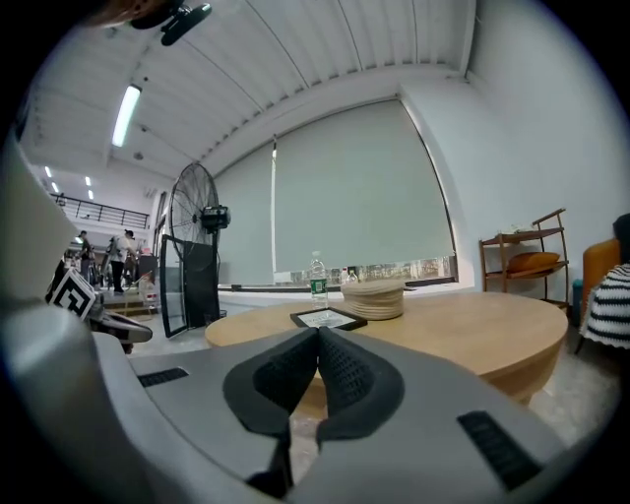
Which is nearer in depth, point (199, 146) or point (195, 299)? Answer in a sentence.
Between point (199, 146) and point (195, 299), the one more in the foreground is point (195, 299).

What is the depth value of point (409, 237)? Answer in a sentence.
Measured from the camera, point (409, 237) is 1.20 m away.

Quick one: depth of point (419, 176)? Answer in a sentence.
The distance between the lens and point (419, 176) is 1.19 m.

